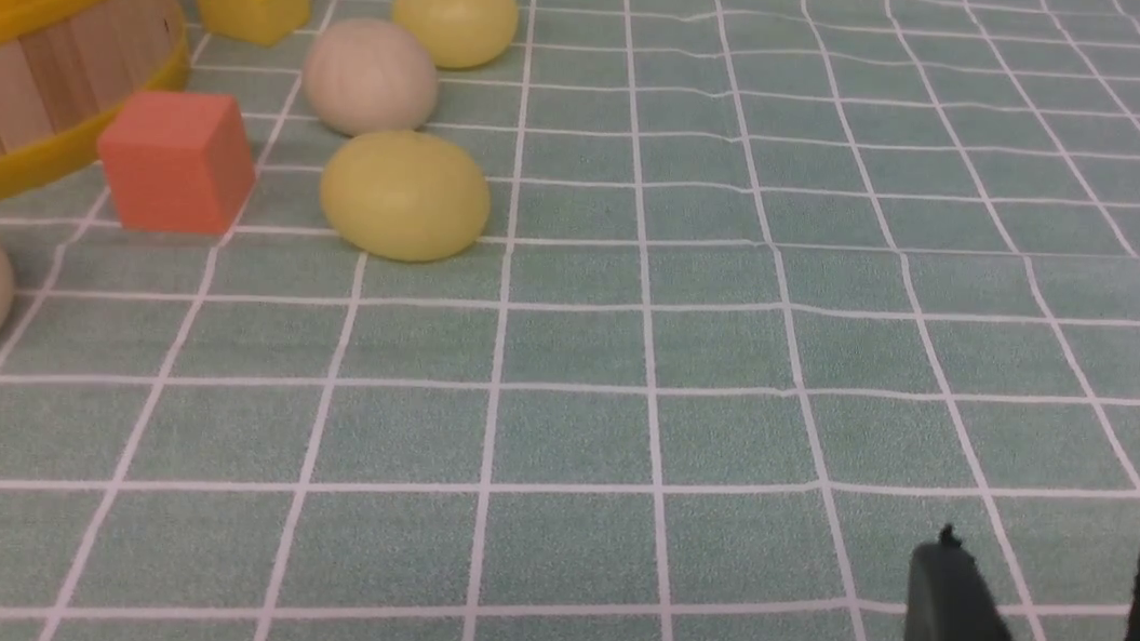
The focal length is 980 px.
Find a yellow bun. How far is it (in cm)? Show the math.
Position in the image: (404, 187)
Endpoints: (320, 196), (490, 196)
Apparent size = 490 - 320 = 170 px
Real size ~ 5.6 cm
Distance from the camera = focal length * real size / apparent size = 980 * 5.6 / 170 = 32.3 cm
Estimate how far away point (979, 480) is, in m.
0.29
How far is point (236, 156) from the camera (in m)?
0.35
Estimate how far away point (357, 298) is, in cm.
32.6
